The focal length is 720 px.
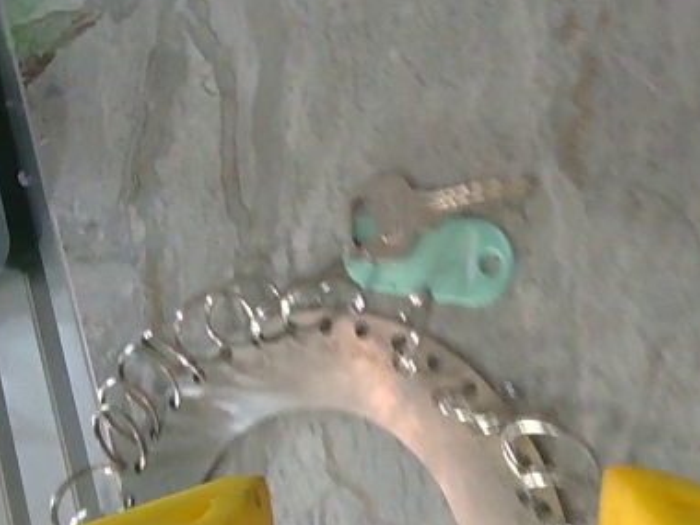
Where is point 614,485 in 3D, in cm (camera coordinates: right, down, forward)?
(3.2, 2.7, 8.5)

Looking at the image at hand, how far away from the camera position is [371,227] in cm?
20.4

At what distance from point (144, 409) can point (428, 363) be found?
96mm

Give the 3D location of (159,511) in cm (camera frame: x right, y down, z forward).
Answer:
(-2.1, 2.8, 8.4)

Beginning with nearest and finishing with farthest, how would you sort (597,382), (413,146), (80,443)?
(597,382), (413,146), (80,443)

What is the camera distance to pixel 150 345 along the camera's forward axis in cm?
23.6

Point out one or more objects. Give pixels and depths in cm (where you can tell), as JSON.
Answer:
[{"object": "keys", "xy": [437, 255], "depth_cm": 19.4}, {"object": "keyring", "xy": [387, 411]}]

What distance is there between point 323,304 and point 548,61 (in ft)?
0.301

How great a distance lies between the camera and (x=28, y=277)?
266mm

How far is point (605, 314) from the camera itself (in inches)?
6.76

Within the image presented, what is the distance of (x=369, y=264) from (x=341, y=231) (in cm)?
1.3

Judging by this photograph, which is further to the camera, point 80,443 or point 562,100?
point 80,443

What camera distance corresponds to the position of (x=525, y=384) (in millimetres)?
179

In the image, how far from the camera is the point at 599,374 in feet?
0.560

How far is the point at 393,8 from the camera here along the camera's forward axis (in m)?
0.209

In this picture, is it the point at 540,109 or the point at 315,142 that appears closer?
the point at 540,109

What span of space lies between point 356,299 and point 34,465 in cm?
13.1

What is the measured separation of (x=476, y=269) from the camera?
0.617 ft
